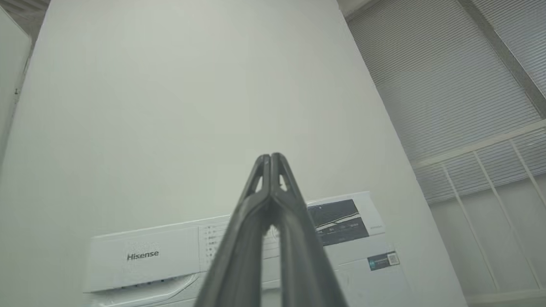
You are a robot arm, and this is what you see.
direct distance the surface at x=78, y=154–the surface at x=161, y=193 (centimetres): 43
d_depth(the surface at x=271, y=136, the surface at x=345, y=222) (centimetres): 77
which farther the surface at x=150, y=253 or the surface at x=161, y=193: surface at x=161, y=193
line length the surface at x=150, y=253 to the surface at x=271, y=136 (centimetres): 92
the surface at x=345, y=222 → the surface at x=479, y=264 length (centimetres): 161
